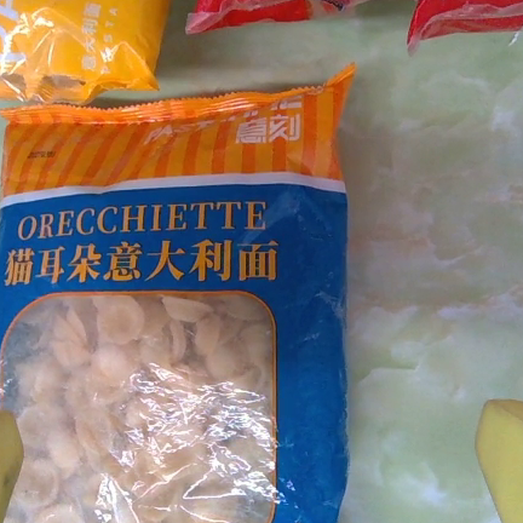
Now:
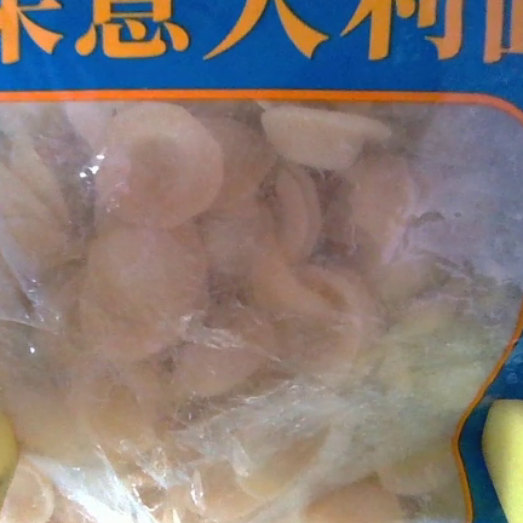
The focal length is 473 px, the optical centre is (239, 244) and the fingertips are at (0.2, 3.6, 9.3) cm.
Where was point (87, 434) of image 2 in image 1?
[82, 444]
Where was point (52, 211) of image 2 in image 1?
[81, 339]
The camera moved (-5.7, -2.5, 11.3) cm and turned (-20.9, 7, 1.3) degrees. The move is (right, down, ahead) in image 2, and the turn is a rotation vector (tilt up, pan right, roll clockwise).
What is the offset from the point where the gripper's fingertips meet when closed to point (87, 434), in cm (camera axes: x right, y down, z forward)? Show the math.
Same point in image 1: (82, 444)
Lens distortion: small
With the camera's turn undone = (82, 444) rotated by (20.9, -7, -1.3) degrees = (33, 269)
Shift in y = 269 - 434 = -165 px
Pixels from centre = 269 - 244 = 25 px
Depth = (focal length * move down - pixels from centre * move ahead) / shift = (473 * (-2.5) - 25 * 11.3) / (-165) = (-1182.5 - 282.5) / (-165) = -1465 / (-165) = 8.9 cm
Right of the camera = (x - centre x) * depth / focal length = (87 - 239) * 8.9 / 473 = -2.9 cm
Down from the camera = (y - centre y) * depth / focal length = (434 - 244) * 8.9 / 473 = 3.6 cm
Offset = (right, down, depth) - fingertips = (-2.9, 3.6, 8.9) - (0.2, 3.6, 9.3) = (-3.1, 0.0, -0.4) cm
Between the fingers? maybe
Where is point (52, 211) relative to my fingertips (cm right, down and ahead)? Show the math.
Same point in image 1: (81, 339)
Lens distortion: too large to triangulate
Estimated depth: about 8.0 cm
Right of the camera = (x - centre x) * depth / focal length = (52 - 239) * 8.0 / 473 = -3.2 cm
Down from the camera = (y - centre y) * depth / focal length = (211 - 244) * 8.0 / 473 = -0.6 cm
Offset = (right, down, depth) - fingertips = (-3.2, -0.6, 8.0) - (0.2, 3.6, 9.3) = (-3.4, -4.2, -1.3) cm
Between the fingers? no
